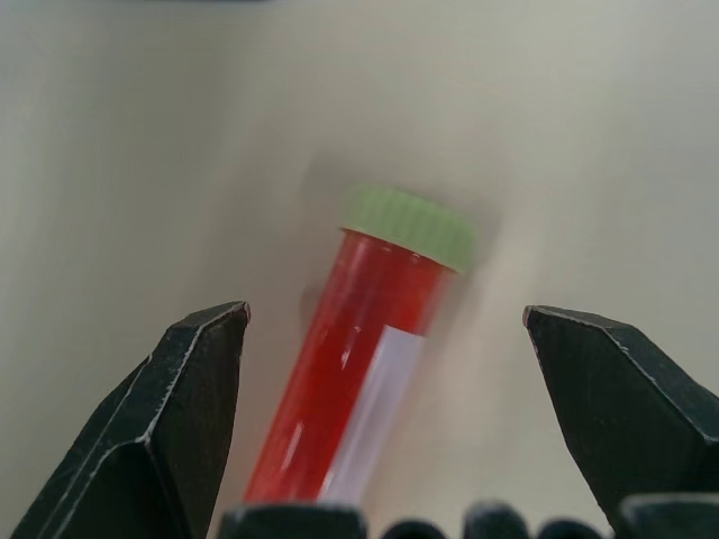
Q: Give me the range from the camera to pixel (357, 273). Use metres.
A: 0.122 metres.
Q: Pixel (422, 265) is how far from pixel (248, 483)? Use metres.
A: 0.082 metres.
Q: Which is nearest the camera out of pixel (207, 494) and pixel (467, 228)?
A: Pixel (207, 494).
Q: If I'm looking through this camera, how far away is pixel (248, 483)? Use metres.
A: 0.129 metres.
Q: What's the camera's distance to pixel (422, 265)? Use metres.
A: 0.120 metres.
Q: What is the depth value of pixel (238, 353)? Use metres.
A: 0.094 metres.
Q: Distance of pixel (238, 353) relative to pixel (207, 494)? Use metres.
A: 0.030 metres.
